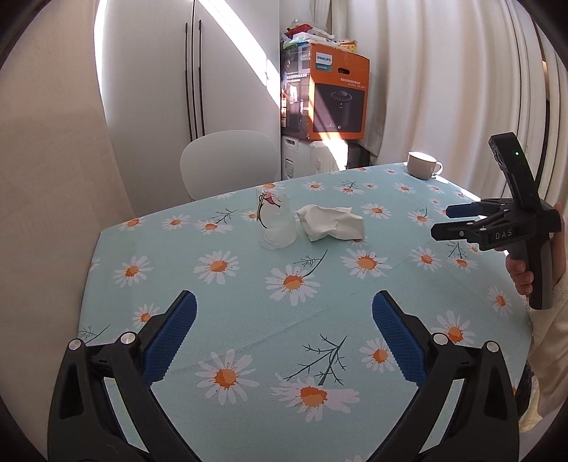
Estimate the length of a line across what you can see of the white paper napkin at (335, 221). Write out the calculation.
True span ≈ 9.0 cm
Edges: (300, 223), (363, 220)
Apparent span = √((363 - 300)² + (223 - 220)²) = 63 px
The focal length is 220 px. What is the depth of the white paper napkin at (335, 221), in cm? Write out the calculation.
Depth = focal length × true span / apparent span = 220 × 9.0 / 63 = 31.4 cm
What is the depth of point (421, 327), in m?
0.072
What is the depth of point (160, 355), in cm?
6.6
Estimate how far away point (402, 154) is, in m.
1.072
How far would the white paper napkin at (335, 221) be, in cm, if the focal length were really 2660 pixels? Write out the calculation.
Depth = focal length × true span / apparent span = 2660 × 9.0 / 63 = 380.0 cm
